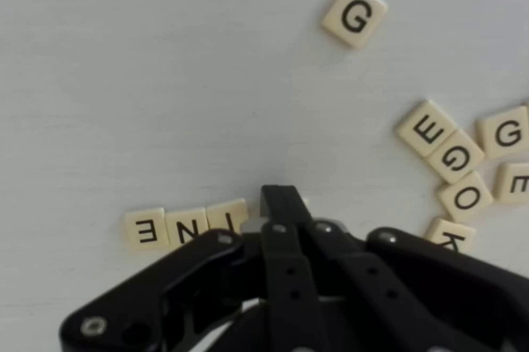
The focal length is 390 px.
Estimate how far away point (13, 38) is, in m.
0.154
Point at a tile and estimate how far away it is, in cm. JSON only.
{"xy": [353, 17], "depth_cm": 14.9}
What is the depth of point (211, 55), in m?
0.156
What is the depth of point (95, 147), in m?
0.169
